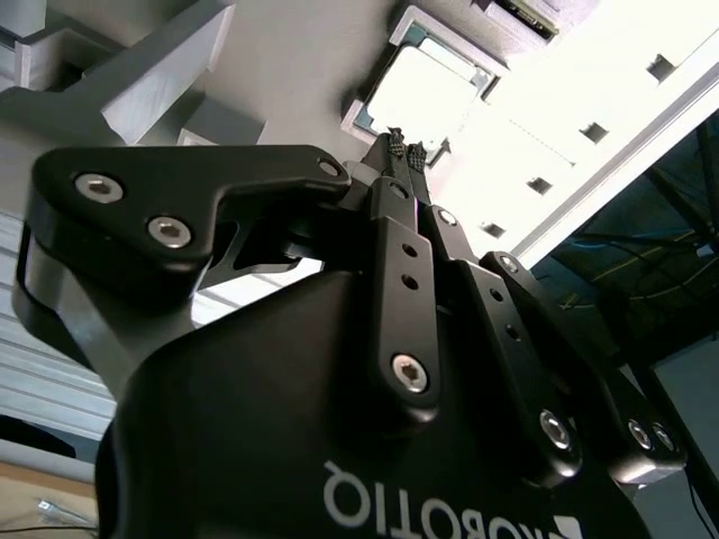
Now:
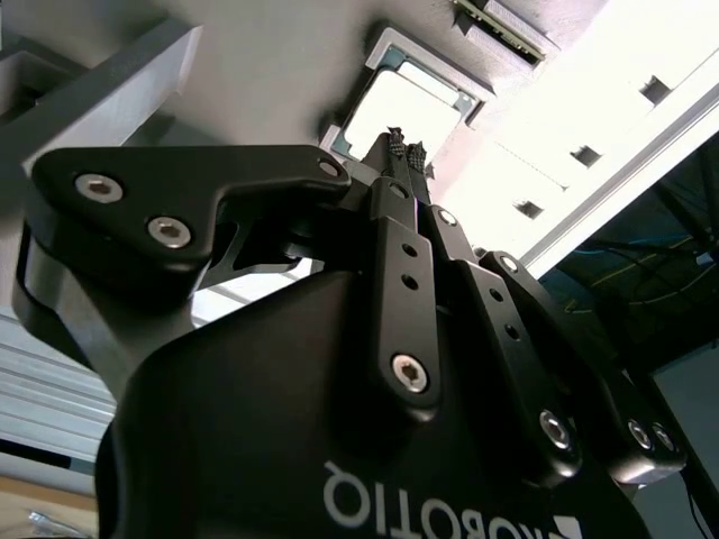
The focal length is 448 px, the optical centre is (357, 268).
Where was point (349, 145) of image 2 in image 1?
[372, 119]
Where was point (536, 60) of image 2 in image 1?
[550, 34]
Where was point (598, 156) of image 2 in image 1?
[605, 132]
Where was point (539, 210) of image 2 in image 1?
[549, 186]
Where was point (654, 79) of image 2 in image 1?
[660, 57]
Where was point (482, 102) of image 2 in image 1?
[497, 78]
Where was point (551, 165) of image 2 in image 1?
[560, 141]
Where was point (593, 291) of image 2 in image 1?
[594, 285]
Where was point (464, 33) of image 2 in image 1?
[483, 9]
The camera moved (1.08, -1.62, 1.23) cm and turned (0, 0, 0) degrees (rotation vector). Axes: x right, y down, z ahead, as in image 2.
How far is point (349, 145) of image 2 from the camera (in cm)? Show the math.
Same point in image 1: (372, 119)
Lens distortion: small
Corrected for the turn = (372, 119) rotated by (0, 0, 0) degrees = (372, 119)
Disparity in y = 119 - 145 = -26 px
Pixels from centre = 119 - 268 = -149 px
Depth = (focal length * move down - pixels from centre * move ahead) / disparity = (448 * (-1.62) - (-149) * 1.23) / (-26) = (-725.76 - (-183.27)) / (-26) = -542.49 / (-26) = 20.9 cm
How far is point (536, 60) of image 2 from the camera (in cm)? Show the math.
Same point in image 1: (550, 34)
Lens distortion: small
Corrected for the turn = (550, 34) rotated by (0, 0, 0) degrees = (550, 34)
Disparity in y = 34 - 60 = -26 px
Pixels from centre = 34 - 268 = -234 px
Depth = (focal length * move down - pixels from centre * move ahead) / disparity = (448 * (-1.62) - (-234) * 1.23) / (-26) = (-725.76 - (-287.82)) / (-26) = -437.94 / (-26) = 16.8 cm
